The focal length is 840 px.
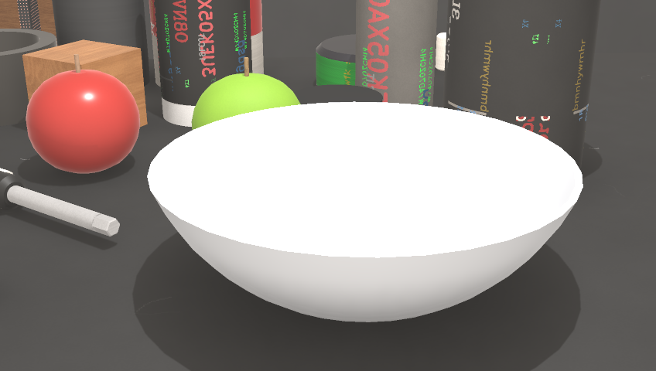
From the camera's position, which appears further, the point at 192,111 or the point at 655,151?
the point at 192,111

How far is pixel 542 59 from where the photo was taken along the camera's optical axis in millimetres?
428

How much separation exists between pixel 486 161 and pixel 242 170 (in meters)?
0.118

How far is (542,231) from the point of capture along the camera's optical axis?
11.61 inches

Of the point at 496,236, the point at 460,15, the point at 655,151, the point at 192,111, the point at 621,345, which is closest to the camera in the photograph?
the point at 621,345

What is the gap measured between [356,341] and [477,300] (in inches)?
2.37

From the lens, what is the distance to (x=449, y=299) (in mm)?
301

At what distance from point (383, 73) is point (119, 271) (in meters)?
0.237

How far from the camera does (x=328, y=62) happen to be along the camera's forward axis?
622 millimetres

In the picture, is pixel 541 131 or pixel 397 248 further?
pixel 541 131

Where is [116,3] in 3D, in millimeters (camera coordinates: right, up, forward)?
(-158, 136, 624)

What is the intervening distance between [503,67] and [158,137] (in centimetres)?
23.2

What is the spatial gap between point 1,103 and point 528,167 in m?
0.365

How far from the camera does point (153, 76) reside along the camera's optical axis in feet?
2.275

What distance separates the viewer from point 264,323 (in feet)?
1.089

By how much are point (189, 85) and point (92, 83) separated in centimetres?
10.2

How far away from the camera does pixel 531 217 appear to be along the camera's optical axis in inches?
14.10

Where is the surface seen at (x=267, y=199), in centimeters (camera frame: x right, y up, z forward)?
(-2.9, -0.7, 40.6)

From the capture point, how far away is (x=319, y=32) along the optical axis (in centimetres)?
108.3

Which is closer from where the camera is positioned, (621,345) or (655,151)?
(621,345)

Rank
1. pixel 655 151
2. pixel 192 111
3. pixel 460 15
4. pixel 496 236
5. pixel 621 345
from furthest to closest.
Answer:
pixel 192 111, pixel 655 151, pixel 460 15, pixel 496 236, pixel 621 345

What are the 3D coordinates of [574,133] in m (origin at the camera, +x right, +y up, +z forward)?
(0.134, 0.028, 0.453)

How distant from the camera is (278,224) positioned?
0.400 m
